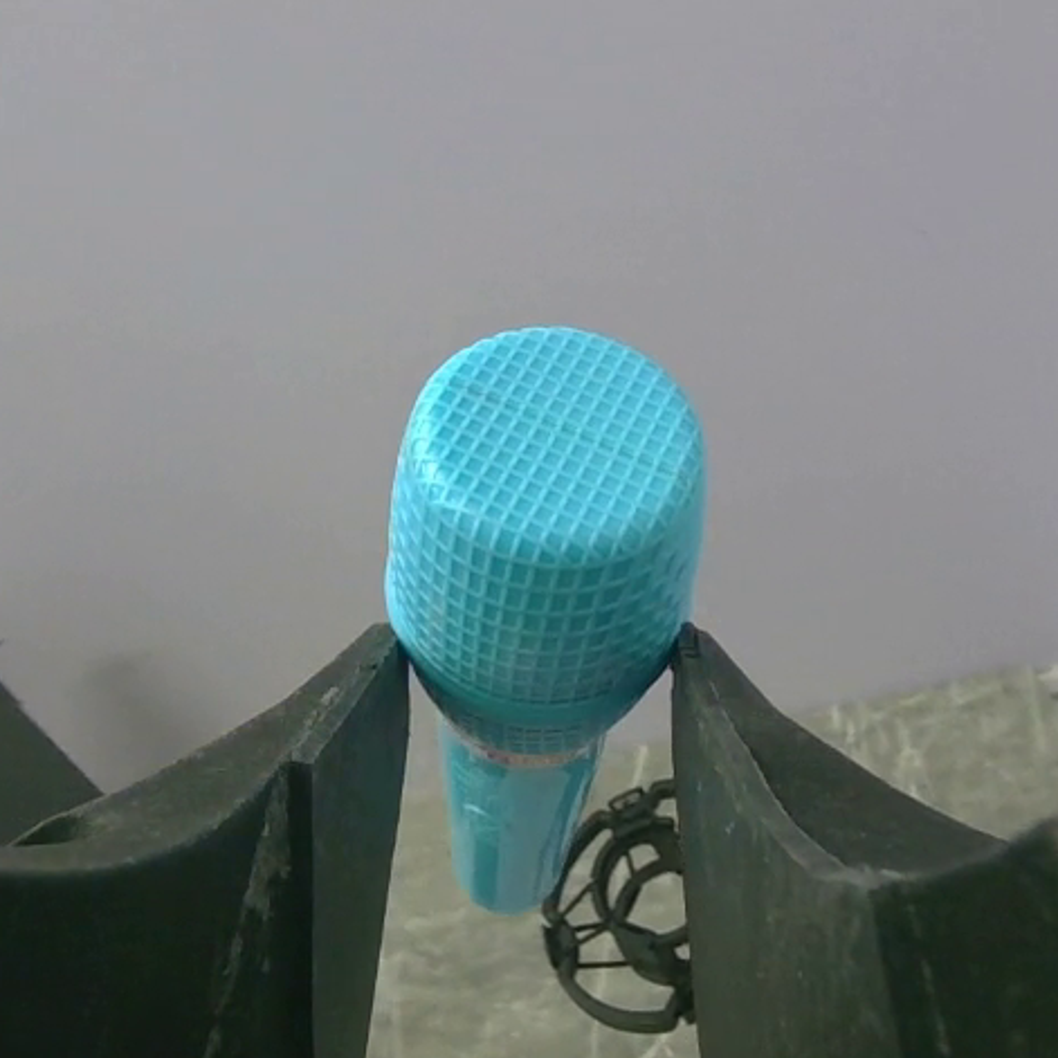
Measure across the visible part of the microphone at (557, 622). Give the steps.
Real span ≈ 3.7 cm
Edges: (388, 606), (674, 634)
Span in pixels = sqrt((674 - 388)^2 + (634 - 606)^2) = 287 px
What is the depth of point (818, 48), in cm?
51.7
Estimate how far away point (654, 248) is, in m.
0.580
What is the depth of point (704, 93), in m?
0.529
